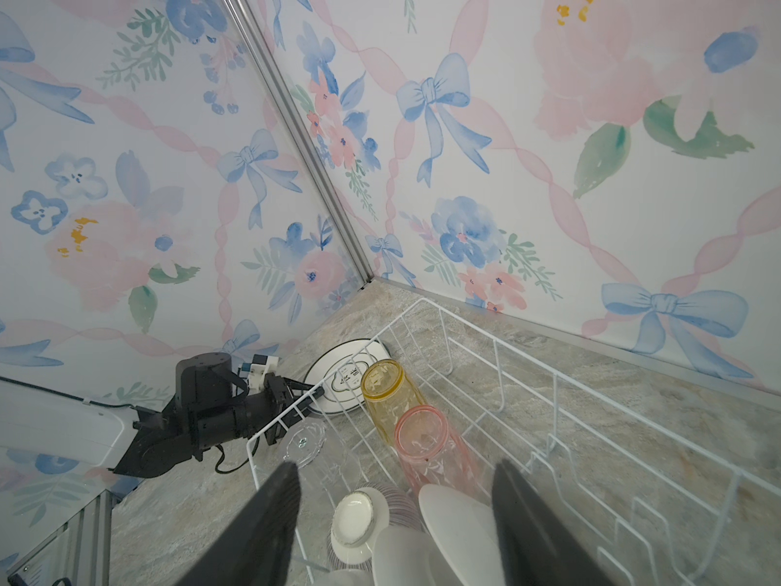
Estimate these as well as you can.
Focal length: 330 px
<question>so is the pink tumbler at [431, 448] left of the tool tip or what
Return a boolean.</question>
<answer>False</answer>
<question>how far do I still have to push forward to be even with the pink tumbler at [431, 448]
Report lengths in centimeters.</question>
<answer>17.5 cm.</answer>
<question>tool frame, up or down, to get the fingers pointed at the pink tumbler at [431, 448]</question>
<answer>Down.</answer>
